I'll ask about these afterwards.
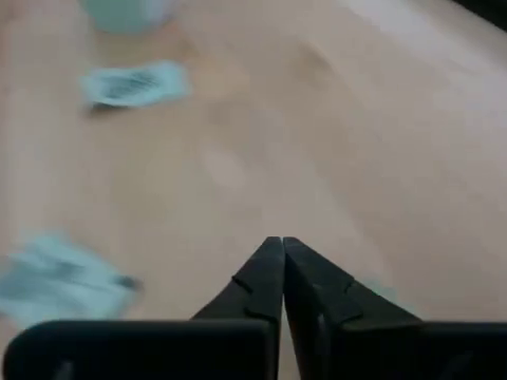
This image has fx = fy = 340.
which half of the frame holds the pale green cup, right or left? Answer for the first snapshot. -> Left.
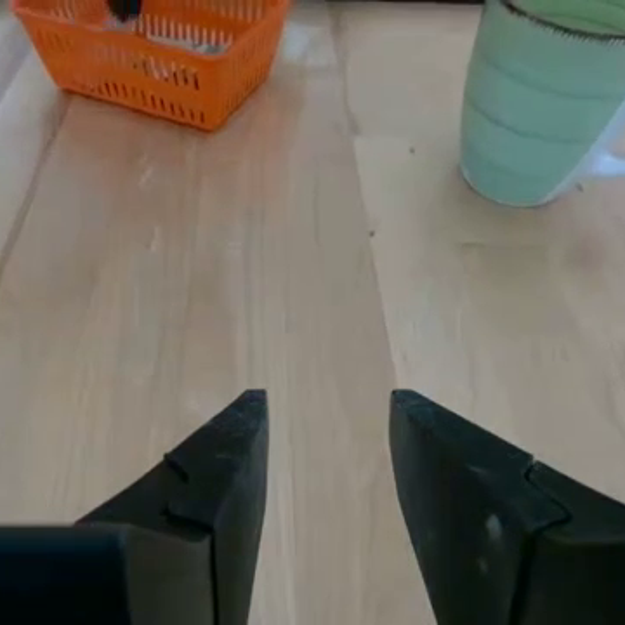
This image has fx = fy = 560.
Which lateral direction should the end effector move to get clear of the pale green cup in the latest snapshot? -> Left.
